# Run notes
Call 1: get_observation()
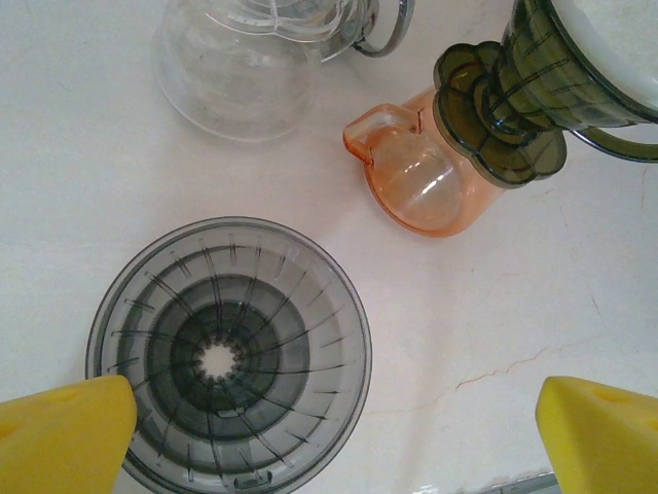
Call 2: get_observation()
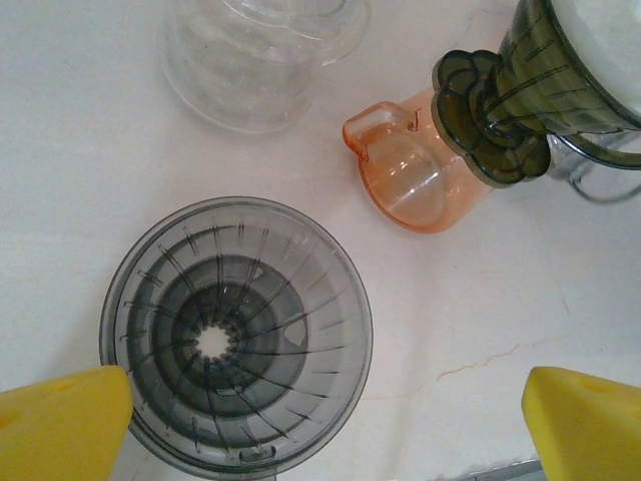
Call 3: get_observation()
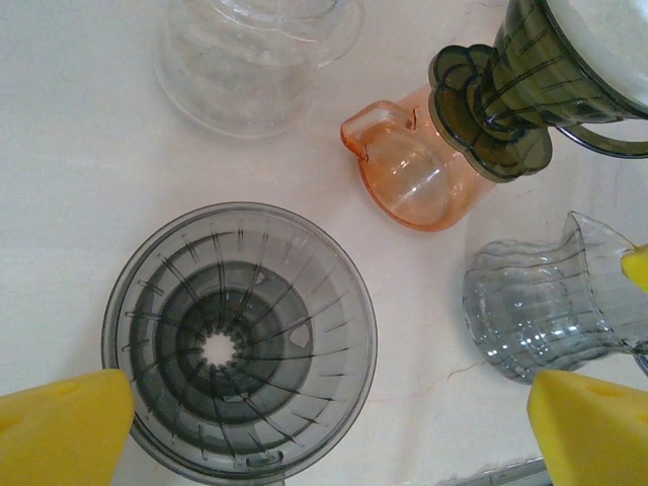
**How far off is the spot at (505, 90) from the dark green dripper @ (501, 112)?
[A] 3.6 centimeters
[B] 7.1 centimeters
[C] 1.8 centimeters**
C

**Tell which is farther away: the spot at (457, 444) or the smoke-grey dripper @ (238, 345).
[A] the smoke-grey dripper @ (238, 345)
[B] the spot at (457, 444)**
B

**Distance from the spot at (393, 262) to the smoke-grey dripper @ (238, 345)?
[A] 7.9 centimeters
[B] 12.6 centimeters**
B

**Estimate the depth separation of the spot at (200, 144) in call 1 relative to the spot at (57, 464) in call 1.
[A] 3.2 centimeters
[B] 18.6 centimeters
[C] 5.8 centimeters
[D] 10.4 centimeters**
B

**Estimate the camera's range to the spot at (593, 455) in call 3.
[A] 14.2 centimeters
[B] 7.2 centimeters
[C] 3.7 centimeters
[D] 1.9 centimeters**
B

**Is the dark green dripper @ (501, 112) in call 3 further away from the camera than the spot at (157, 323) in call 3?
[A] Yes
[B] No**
A

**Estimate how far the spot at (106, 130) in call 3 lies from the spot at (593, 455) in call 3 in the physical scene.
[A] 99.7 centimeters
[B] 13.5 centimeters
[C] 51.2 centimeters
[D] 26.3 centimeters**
D

